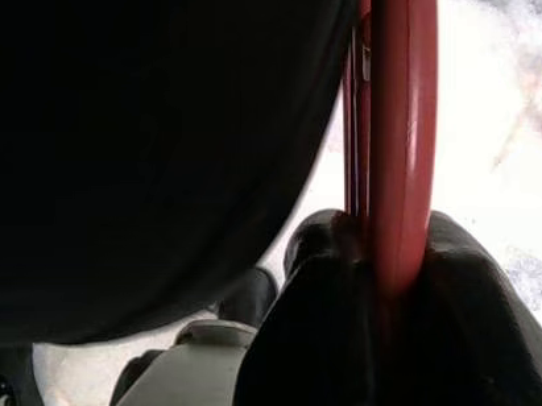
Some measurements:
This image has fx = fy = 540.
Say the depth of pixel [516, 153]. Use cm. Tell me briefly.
From where the picture was taken, pixel [516, 153] is about 65.2 cm away.

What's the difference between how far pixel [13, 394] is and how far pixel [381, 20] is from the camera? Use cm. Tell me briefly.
The front-to-back separation from pixel [381, 20] back to pixel [13, 394] is 57.9 cm.

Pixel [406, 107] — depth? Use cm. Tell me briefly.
The depth of pixel [406, 107] is 6.4 cm.

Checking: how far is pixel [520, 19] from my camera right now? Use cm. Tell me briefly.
From the viewpoint of this photo, pixel [520, 19] is 66.1 cm away.

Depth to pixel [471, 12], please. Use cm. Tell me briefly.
The depth of pixel [471, 12] is 66.3 cm.

